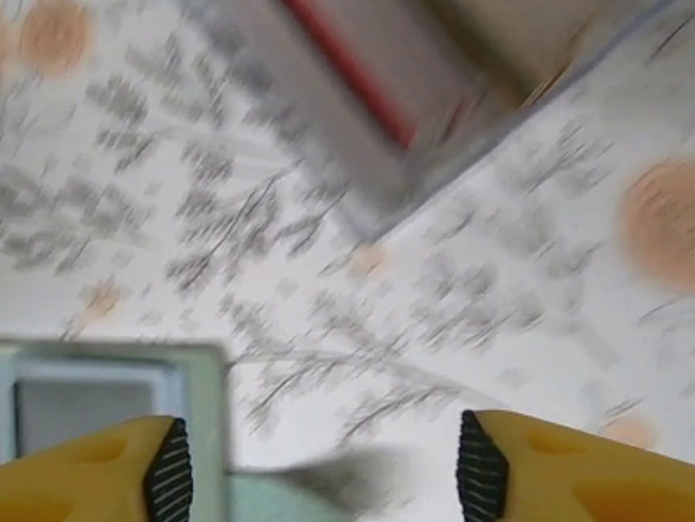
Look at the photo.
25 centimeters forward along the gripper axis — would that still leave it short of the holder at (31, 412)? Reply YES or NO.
NO.
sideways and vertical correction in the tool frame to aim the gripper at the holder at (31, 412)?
4.1 inches to the left and 4.5 inches down.
